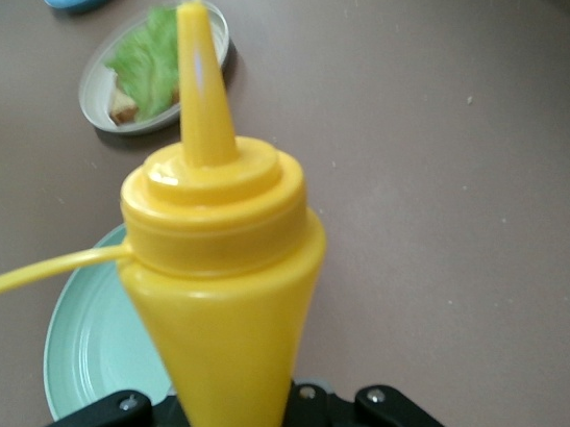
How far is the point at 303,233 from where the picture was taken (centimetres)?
8.7

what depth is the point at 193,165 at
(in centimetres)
7.8

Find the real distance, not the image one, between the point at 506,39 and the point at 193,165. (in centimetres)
37.8

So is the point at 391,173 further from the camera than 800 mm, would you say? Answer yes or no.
No

